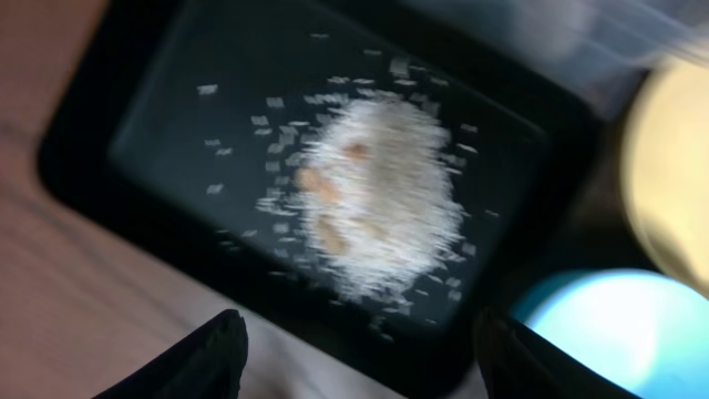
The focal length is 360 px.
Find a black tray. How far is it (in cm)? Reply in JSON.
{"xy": [129, 164], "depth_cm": 23.2}
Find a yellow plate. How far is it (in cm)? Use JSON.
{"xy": [666, 142], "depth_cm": 21.9}
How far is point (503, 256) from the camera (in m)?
0.222
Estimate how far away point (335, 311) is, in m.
0.232
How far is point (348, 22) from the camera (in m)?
0.222
